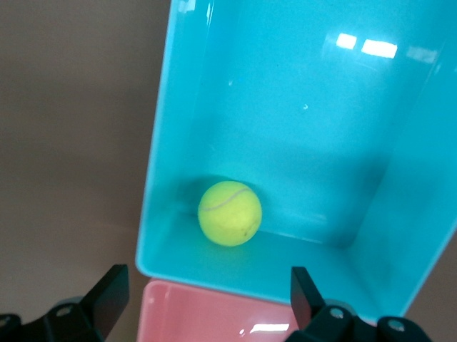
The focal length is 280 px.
Input: For the ball at [228, 212], is its width over 20 centimetres?
Output: no
